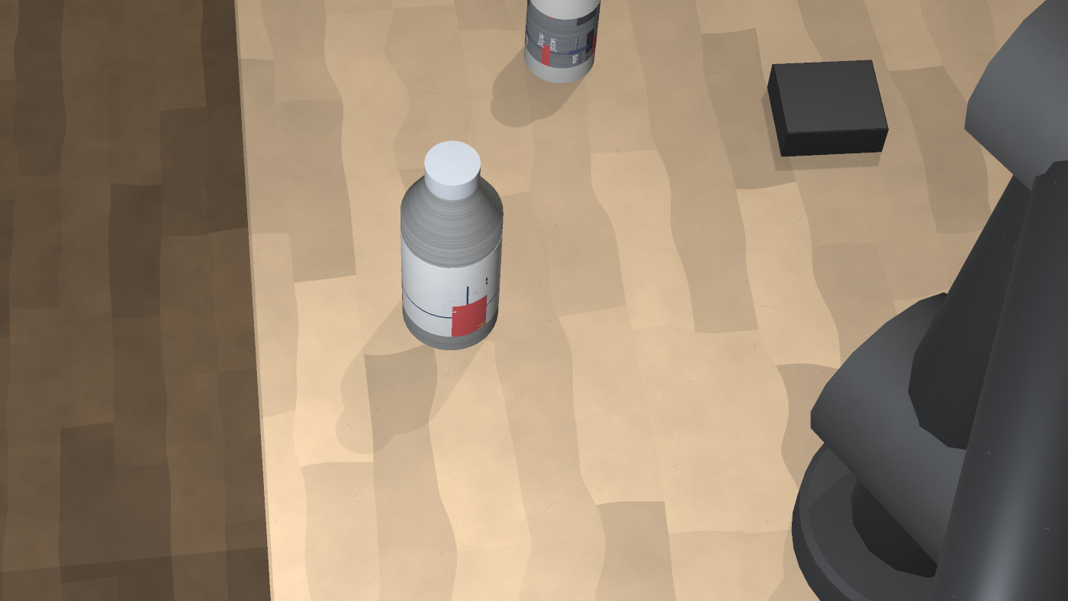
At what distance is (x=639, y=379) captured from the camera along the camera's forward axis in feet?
3.751

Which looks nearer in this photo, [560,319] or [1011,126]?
[1011,126]

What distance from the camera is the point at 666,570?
3.533 feet

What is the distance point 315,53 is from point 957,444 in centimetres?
52.8

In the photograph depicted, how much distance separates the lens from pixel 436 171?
3.413 ft

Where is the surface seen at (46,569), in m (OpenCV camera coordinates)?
(-0.460, 0.254, 1.848)

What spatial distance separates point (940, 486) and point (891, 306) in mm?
248

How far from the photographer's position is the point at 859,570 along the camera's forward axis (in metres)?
1.043

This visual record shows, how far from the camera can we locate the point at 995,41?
4.262ft

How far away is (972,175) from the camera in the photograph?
1236 mm

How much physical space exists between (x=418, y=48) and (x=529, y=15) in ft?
0.279

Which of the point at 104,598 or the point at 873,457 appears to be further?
the point at 104,598

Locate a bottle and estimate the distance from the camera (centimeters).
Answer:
(451, 250), 106.4 centimeters

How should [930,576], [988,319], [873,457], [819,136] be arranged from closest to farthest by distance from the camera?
[988,319]
[873,457]
[930,576]
[819,136]

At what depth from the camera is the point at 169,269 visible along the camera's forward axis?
2.040 m

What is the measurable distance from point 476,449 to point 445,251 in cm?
12.3

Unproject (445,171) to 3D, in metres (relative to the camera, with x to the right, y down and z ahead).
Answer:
(-0.047, -0.068, 1.041)

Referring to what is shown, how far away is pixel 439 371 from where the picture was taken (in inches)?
44.89
